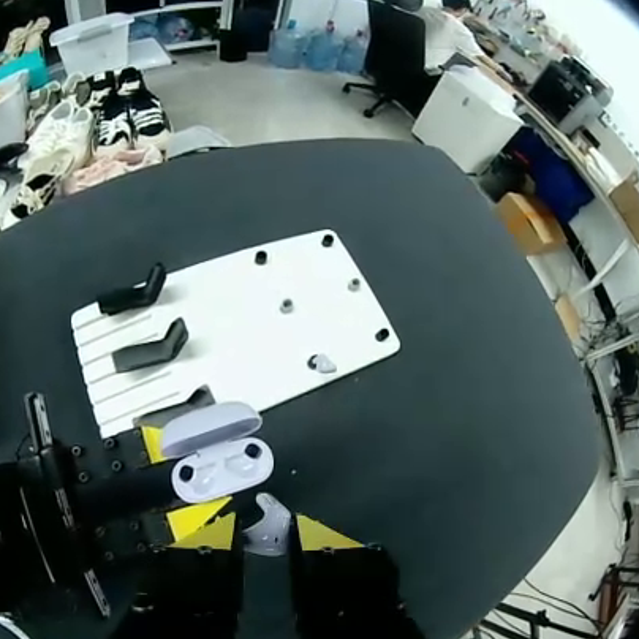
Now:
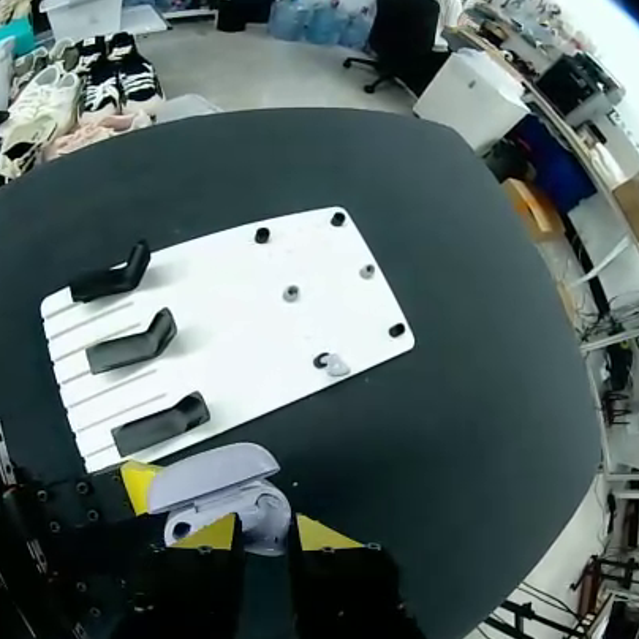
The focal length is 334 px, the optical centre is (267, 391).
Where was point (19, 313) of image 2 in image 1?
[48, 326]
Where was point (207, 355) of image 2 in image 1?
[215, 358]
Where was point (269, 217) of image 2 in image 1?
[267, 242]
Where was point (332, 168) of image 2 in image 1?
[324, 195]
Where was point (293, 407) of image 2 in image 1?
[289, 404]
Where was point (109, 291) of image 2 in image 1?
[132, 306]
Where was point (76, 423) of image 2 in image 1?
[101, 416]
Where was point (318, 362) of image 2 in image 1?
[311, 363]
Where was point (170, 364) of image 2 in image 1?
[182, 367]
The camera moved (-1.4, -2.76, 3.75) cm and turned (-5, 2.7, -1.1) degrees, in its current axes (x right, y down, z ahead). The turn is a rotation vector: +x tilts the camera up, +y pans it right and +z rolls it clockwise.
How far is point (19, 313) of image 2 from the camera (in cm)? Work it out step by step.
Same point in image 1: (48, 326)
Lens distortion: too large to triangulate
Estimated depth ≈ 23.2 cm
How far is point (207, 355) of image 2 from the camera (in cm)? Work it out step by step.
Same point in image 1: (215, 358)
Lens distortion: small
Without the rotation = (215, 358) rotated by (5, -2.7, 1.1) degrees = (199, 327)
Disparity in y = 327 − 355 = -28 px
Pixels from centre = 327 − 391 = -64 px
Depth = (focal length × move down − pixels from centre × move ahead) / disparity = (334 × (-2.76) − (-64) × 3.75) / (-28) = (-921.84 − (-240)) / (-28) = -681.84 / (-28) = 24.4 cm
